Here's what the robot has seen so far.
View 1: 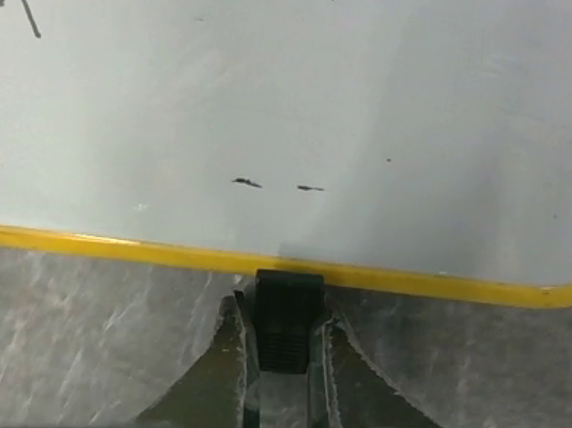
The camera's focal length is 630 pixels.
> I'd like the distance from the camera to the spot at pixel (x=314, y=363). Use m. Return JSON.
{"estimate_m": 0.098}
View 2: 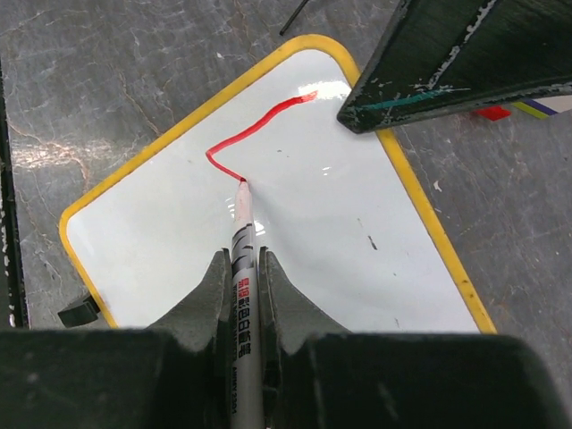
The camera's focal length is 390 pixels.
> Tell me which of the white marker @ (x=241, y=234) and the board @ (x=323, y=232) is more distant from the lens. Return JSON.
{"estimate": "board"}
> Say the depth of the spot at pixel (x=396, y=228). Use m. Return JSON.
{"estimate_m": 0.172}
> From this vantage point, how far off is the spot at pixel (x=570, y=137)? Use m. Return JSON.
{"estimate_m": 0.431}
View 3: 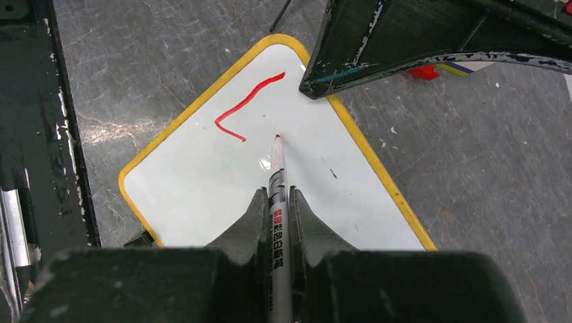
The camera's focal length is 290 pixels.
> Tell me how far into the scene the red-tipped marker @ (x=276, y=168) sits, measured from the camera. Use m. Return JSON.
{"estimate_m": 0.160}
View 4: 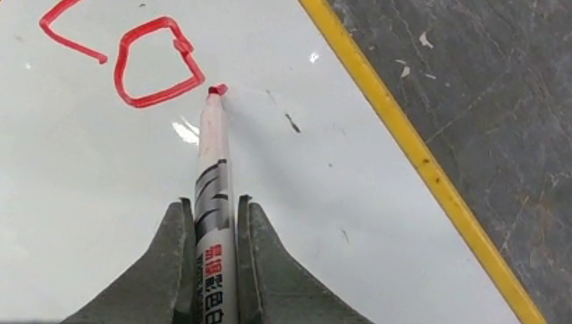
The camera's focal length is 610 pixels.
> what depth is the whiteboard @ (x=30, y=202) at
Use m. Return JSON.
{"estimate_m": 0.223}
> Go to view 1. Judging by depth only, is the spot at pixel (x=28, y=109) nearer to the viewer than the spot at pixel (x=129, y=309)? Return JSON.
{"estimate": true}
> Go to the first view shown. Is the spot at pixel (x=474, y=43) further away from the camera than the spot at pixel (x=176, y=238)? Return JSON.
{"estimate": false}
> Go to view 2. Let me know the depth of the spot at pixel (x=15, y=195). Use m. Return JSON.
{"estimate_m": 0.255}
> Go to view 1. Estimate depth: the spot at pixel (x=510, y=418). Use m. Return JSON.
{"estimate_m": 0.152}
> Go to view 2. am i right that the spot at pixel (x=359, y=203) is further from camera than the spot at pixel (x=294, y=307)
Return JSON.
{"estimate": true}
